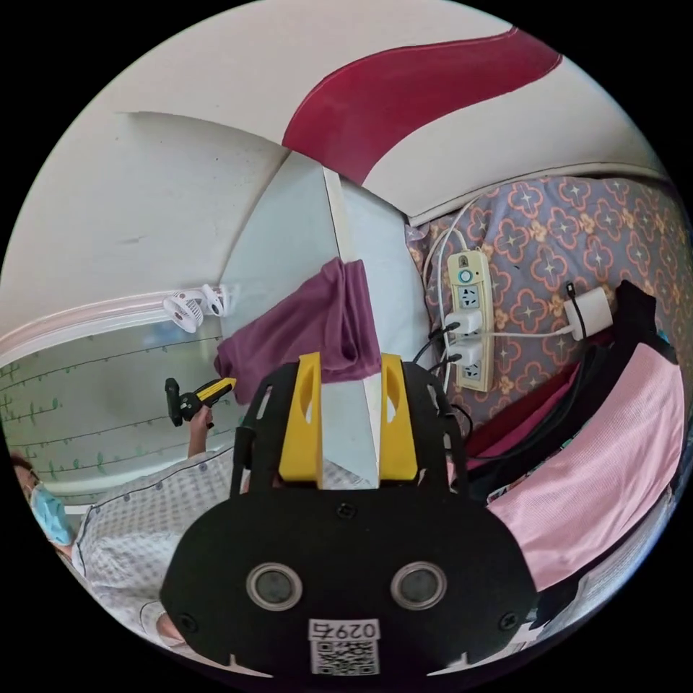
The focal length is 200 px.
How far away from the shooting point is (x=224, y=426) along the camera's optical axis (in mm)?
1001

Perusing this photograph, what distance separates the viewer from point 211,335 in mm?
967

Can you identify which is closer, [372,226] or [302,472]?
[302,472]

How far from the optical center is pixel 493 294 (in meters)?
0.31

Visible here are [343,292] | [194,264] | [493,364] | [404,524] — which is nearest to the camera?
[404,524]

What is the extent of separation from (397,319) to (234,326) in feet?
2.13

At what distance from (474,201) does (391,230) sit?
18.6 cm

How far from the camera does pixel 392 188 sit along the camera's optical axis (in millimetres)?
292

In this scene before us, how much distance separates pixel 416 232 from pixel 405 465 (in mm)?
494

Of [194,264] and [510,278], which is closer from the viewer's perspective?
[510,278]

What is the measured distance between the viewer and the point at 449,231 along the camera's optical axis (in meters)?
0.33

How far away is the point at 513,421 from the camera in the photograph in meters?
0.29

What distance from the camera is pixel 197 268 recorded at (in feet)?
2.13

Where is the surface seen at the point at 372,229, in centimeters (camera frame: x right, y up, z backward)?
(4.7, 23.0, -33.8)

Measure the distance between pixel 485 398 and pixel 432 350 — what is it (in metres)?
0.17

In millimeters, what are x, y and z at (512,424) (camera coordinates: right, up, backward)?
(318, -139, -293)

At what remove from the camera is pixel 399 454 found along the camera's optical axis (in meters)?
0.06

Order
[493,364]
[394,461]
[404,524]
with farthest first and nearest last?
[493,364] > [394,461] > [404,524]

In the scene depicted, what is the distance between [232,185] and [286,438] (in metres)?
0.55

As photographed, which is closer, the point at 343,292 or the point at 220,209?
the point at 343,292

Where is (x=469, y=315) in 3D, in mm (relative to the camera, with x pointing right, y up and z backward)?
(202, 60, -294)

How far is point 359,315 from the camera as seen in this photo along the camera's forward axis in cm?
23.3

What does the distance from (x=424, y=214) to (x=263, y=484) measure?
20.39 inches
